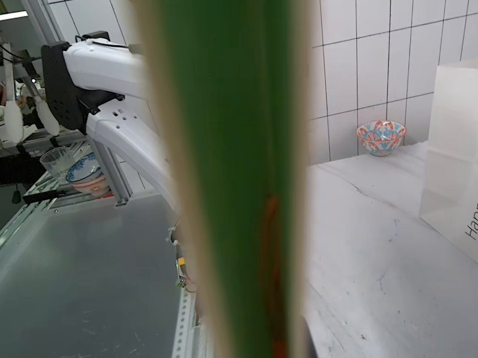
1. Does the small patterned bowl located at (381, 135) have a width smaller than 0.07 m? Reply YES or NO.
NO
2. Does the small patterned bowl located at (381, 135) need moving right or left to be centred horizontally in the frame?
Left
